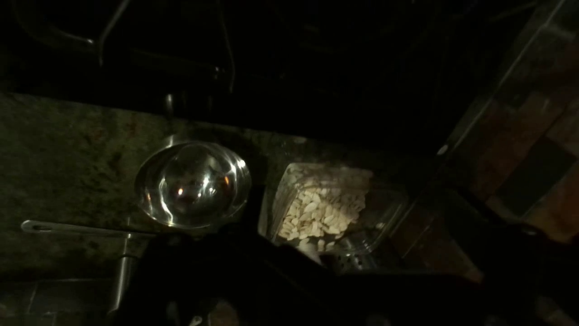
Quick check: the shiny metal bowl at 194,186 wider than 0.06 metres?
Yes.
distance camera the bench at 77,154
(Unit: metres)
Around 0.350 metres.
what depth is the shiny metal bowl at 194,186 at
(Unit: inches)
Around 15.9 inches.
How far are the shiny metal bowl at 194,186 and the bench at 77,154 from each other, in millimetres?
Around 126 millimetres.
